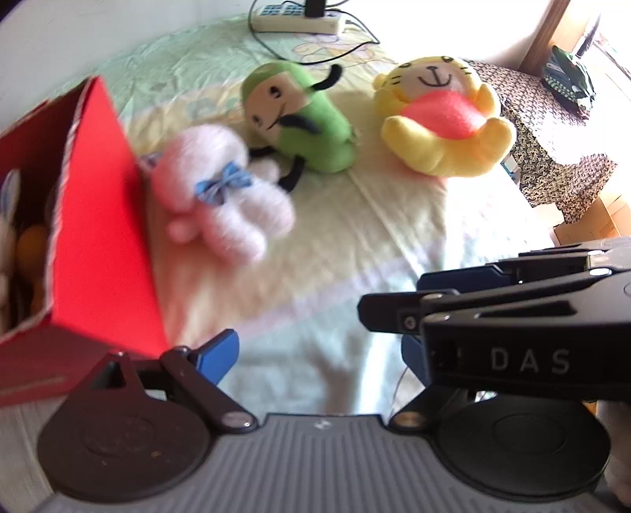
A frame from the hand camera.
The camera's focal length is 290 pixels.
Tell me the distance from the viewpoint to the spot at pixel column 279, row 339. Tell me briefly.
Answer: 0.202 m from the camera.
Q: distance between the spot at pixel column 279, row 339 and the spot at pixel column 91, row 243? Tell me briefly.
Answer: ~0.139 m
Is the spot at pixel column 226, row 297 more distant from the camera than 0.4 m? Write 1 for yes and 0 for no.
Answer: 0
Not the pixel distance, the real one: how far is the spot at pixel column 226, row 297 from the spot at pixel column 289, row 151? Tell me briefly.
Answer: About 0.134 m apart.
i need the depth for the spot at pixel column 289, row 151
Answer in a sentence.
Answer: It's 0.243 m away.
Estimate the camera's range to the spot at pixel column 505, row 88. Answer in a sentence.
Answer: It's about 0.666 m away.
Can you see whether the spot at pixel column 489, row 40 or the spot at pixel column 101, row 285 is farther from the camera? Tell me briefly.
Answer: The spot at pixel column 489, row 40, I'd say.
